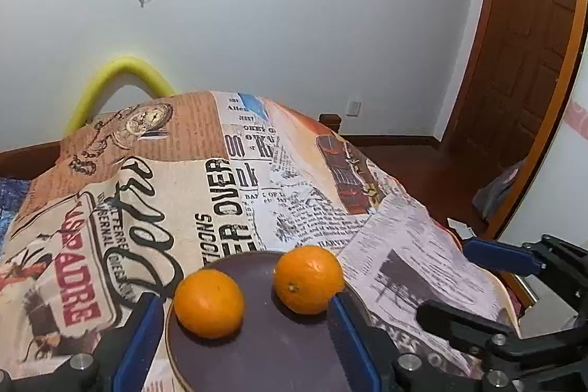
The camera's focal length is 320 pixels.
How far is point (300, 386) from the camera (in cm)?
24.8
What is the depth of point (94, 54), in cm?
112.4
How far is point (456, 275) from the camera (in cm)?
38.0
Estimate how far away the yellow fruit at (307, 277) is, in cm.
30.1
